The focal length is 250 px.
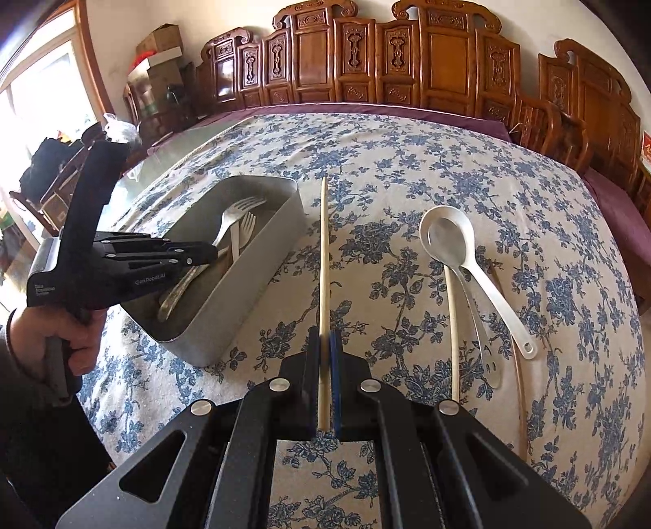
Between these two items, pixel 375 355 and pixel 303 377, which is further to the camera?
pixel 375 355

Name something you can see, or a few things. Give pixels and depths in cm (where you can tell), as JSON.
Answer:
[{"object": "white plastic fork", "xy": [243, 232], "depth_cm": 27.2}, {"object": "chopstick", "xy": [324, 260]}, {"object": "white ladle-style spoon", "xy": [459, 252], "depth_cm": 21.8}, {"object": "metal utensil", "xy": [480, 337], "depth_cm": 17.6}]

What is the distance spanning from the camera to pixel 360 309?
0.697ft

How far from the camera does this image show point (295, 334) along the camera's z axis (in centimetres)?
20.5

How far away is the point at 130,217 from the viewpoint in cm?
40.0

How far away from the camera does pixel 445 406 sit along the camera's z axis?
0.213 feet

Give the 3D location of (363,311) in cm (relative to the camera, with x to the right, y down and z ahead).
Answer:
(3.4, 3.1, 21.1)

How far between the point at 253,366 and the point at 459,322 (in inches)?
6.95

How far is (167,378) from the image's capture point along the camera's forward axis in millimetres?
188

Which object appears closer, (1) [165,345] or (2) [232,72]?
(1) [165,345]

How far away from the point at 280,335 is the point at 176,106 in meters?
2.004

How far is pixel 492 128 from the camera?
2.384ft

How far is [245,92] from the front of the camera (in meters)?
1.285

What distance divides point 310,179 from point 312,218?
95mm

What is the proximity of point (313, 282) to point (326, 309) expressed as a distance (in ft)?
0.348

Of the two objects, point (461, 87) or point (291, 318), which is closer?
point (291, 318)

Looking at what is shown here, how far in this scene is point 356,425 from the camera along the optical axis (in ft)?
0.216

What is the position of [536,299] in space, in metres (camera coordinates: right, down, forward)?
(0.213, 0.025, 0.183)
